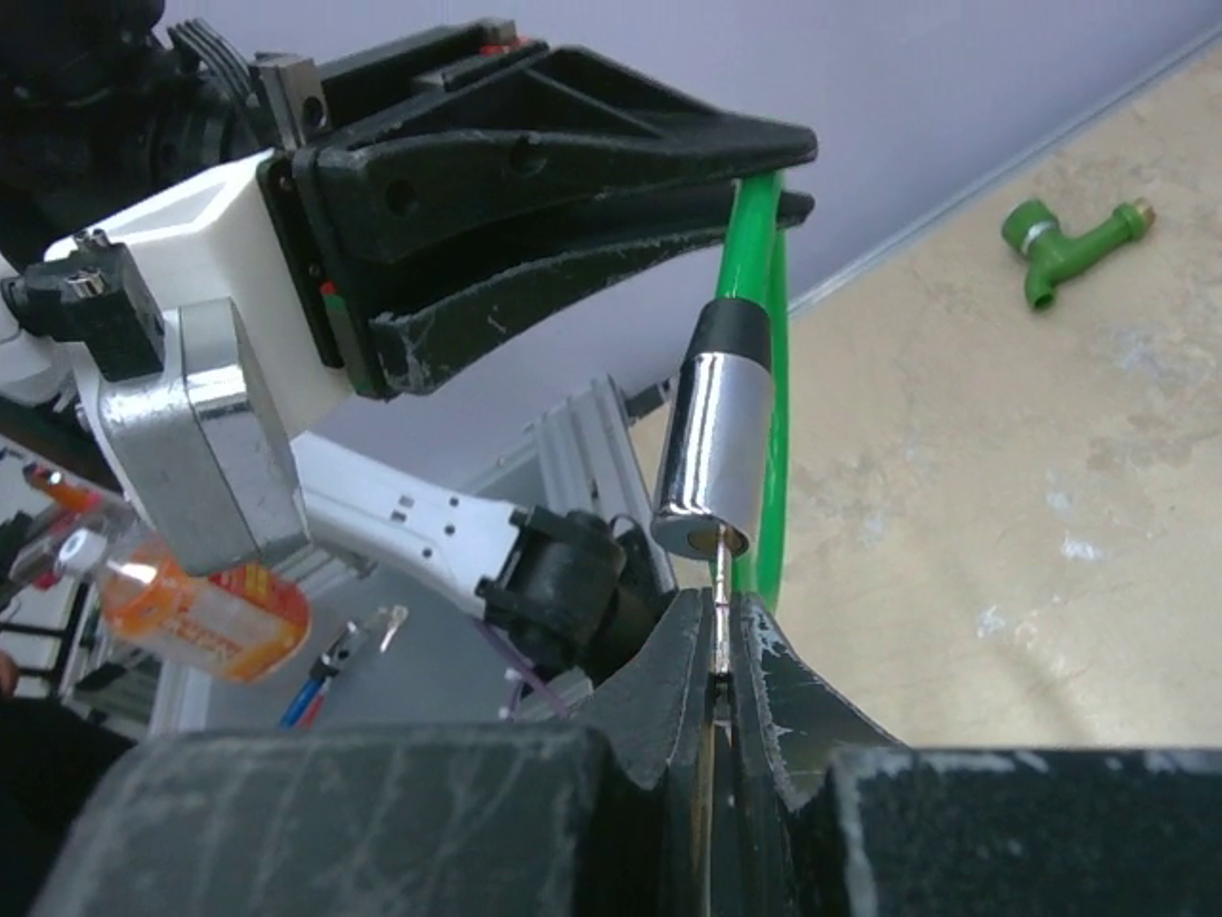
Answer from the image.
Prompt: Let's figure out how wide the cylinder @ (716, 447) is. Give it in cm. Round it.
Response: 2

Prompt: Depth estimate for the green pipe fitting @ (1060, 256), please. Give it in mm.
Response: 593

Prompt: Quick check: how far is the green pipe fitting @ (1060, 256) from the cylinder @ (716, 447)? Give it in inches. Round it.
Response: 20

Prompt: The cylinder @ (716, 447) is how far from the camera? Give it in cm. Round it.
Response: 17

